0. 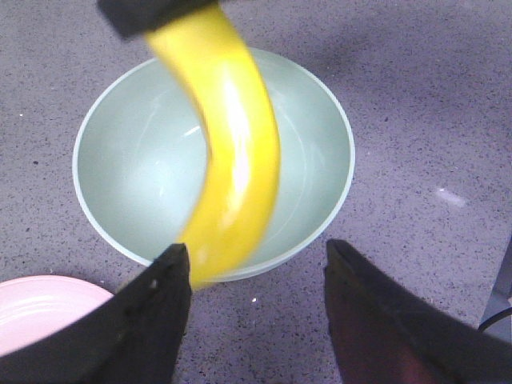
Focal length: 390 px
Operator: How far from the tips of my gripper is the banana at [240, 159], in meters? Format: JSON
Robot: {"result_m": 0.064}
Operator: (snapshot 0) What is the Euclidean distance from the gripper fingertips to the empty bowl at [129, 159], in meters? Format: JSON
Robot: {"result_m": 0.230}
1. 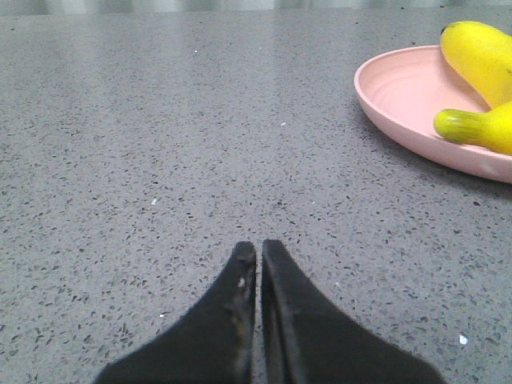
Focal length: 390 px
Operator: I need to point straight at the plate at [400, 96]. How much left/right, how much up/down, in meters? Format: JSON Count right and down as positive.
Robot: {"right_m": 0.122, "down_m": -0.019}
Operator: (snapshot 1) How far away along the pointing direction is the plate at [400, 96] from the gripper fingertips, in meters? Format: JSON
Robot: {"result_m": 0.229}
